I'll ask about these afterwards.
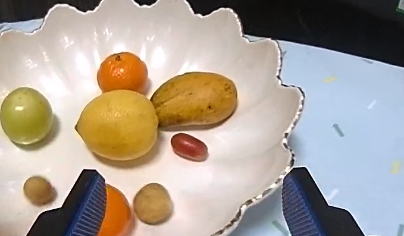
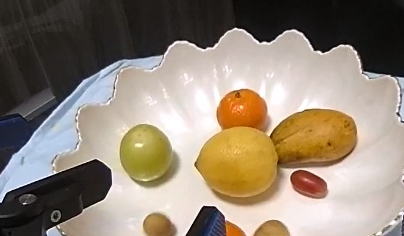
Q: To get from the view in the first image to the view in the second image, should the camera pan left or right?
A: Left
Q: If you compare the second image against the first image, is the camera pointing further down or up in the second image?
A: Up
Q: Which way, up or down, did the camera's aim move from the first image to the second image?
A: Up
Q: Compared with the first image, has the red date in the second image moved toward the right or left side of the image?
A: Right
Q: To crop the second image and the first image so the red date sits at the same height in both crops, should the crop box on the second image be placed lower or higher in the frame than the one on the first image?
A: Lower
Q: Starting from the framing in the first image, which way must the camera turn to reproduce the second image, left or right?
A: Left
